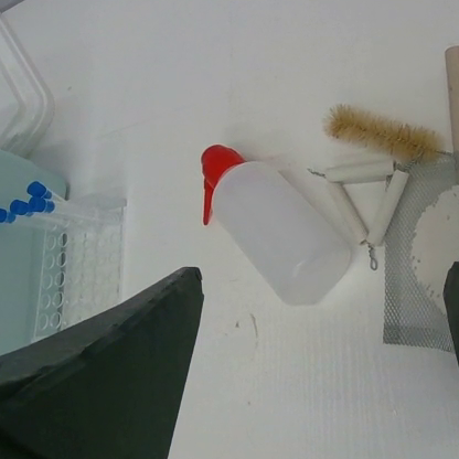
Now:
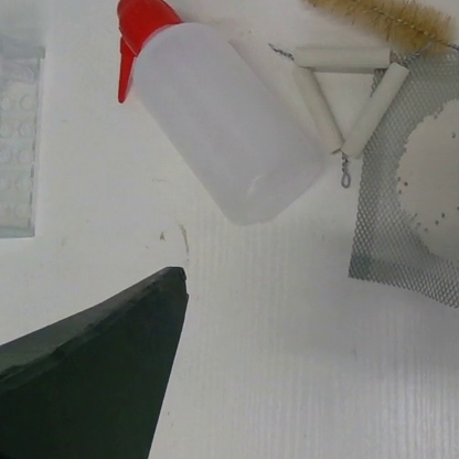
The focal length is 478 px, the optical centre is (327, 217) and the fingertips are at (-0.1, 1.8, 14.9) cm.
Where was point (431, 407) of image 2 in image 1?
out of view
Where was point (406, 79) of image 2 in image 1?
[408, 181]
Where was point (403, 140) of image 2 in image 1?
[413, 227]
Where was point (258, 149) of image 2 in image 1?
[298, 244]
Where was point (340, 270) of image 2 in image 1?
[376, 338]
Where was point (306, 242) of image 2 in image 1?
[347, 317]
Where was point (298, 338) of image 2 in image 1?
[347, 401]
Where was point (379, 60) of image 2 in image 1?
[386, 169]
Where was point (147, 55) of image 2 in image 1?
[221, 188]
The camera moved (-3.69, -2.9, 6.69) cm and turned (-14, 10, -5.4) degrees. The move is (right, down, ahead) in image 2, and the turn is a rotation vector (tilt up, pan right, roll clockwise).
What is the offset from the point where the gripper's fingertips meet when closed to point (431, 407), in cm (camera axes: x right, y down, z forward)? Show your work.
Same point in image 1: out of view, so can't triangulate
Depth by eye ≈ 25.7 cm
Right of the camera = (x − centre x) × depth ÷ focal length = (431 − 327) × 25.7 ÷ 478 = 5.6 cm
Down from the camera = (y − centre y) × depth ÷ focal length = (407 − 217) × 25.7 ÷ 478 = 10.2 cm
From the fingertips = (right, down, depth) − fingertips = (5.6, 10.2, 25.7) − (-0.1, 1.8, 14.9) = (5.7, 8.4, 10.8) cm
Would the fingertips close on that exact spot? no
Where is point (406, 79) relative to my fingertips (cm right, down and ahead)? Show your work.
Same point in image 1: (408, 181)
Lens distortion: small
Without the rotation = (408, 181) rotated by (14, -10, 5.4) degrees = (334, 64)
Parallax in x = 334 − 406 = -72 px
Pixels from centre = 334 − 327 = 7 px
Depth = (focal length × move right − pixels from centre × move ahead) ÷ parallax = (478 × (-3.69) − 7 × 6.69) ÷ (-72) = (-1763.82 − 46.83) ÷ (-72) = -1810.65 ÷ (-72) = 25.1 cm
Right of the camera = (x − centre x) × depth ÷ focal length = (406 − 327) × 25.1 ÷ 478 = 4.1 cm
Down from the camera = (y − centre y) × depth ÷ focal length = (79 − 217) × 25.1 ÷ 478 = -7.2 cm
From the fingertips = (right, down, depth) − fingertips = (4.1, -7.2, 25.1) − (-0.1, 1.8, 14.9) = (4.2, -9.0, 10.2) cm
Would the fingertips close on that exact spot? no
